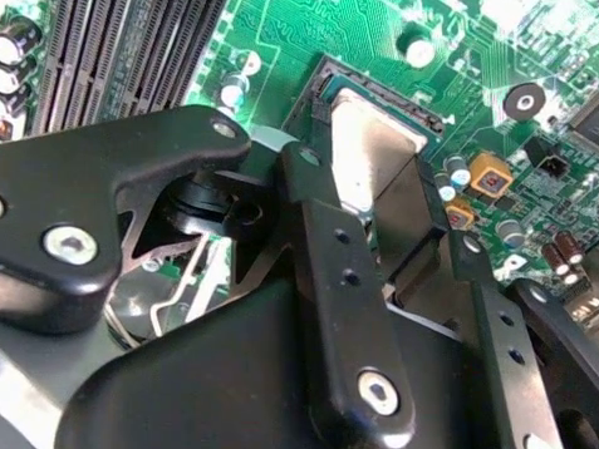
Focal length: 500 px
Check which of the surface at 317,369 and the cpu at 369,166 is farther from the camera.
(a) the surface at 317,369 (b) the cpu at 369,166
b

